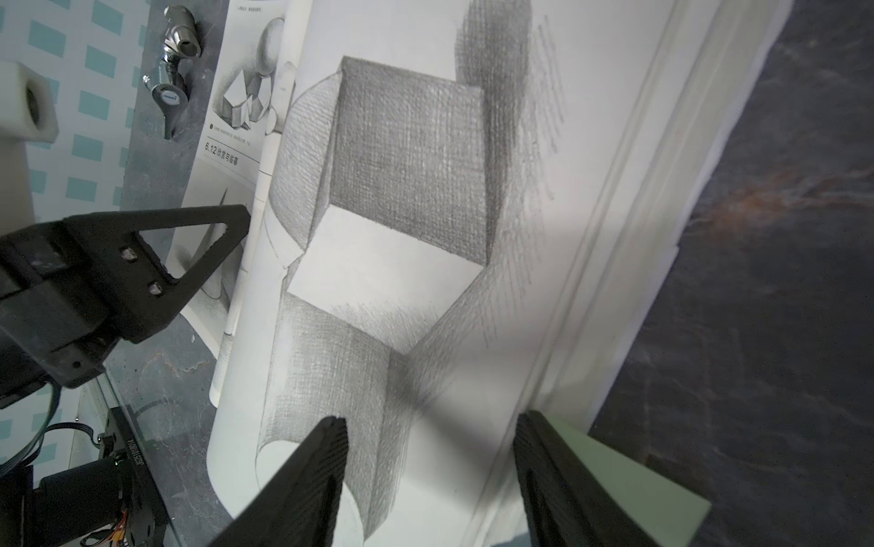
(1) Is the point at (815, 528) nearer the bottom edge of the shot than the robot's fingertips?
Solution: Yes
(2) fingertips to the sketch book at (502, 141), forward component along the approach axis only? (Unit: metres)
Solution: About 0.04 m
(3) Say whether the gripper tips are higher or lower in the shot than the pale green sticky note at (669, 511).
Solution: Higher
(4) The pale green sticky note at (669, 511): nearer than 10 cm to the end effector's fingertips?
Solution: Yes
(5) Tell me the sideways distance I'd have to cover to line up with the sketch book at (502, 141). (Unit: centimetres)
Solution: Right: 2 cm
